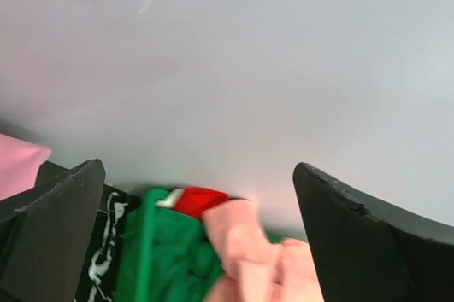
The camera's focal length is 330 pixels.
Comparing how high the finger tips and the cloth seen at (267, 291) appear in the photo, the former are higher.
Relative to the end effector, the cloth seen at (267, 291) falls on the right.
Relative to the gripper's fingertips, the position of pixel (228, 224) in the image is lower.
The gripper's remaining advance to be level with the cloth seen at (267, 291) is 16 mm.
